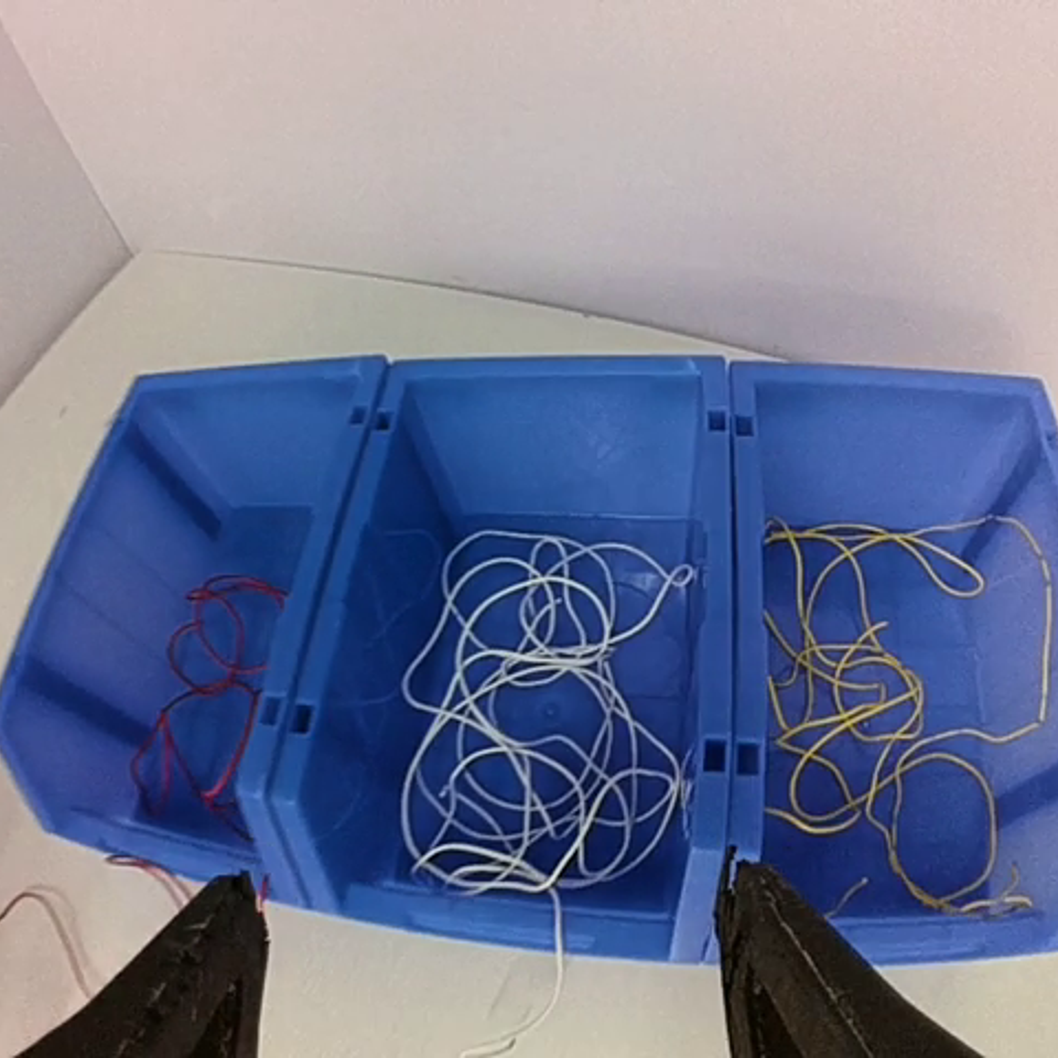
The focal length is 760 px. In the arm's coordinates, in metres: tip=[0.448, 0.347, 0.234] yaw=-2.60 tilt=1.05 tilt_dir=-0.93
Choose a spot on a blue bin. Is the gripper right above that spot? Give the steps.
Blue bin: pixel (898, 450)
Going straight down, the gripper lands at: (574, 949)
Gap right in the picture ≈ 0.167 m
Gap up in the picture ≈ 0.196 m
Picture right, in the arm's axes = (cos(yaw), sin(yaw)) = (cos(-2.60), sin(-2.60)) = (-0.857, -0.516)
Picture up, in the arm's axes = (-sin(yaw), cos(yaw)) = (0.516, -0.857)
Move = gap right × picture right + gap up × picture up = 0.167 × (-0.857, -0.516) + 0.196 × (0.516, -0.857) = (-0.042, -0.254) m
Goal = tip + move = (0.448, 0.347) + (-0.042, -0.254) = (0.406, 0.093) m
Length of the move = √((-0.042)² + (-0.254)²) = 0.257 m
Lined up (within 0.02 m)? 0.257 ≥ 0.02, so no
